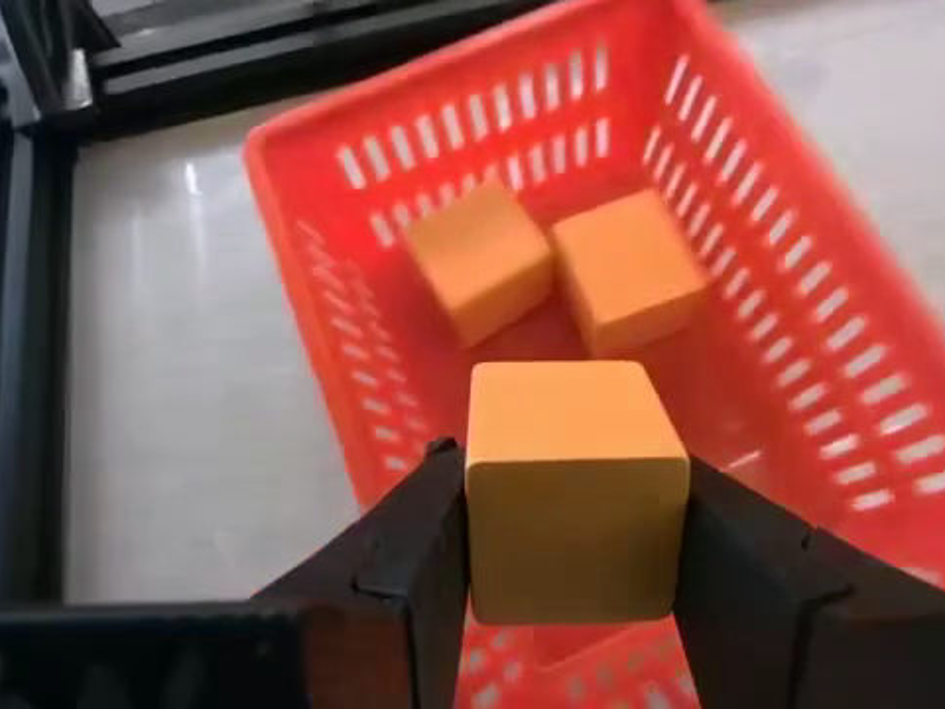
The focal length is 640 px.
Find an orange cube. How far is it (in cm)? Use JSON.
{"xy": [575, 483], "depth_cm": 8.4}
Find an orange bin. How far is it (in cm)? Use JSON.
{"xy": [857, 375], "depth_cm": 14.1}
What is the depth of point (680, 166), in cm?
17.7
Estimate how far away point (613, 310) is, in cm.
15.4
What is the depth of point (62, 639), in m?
0.035
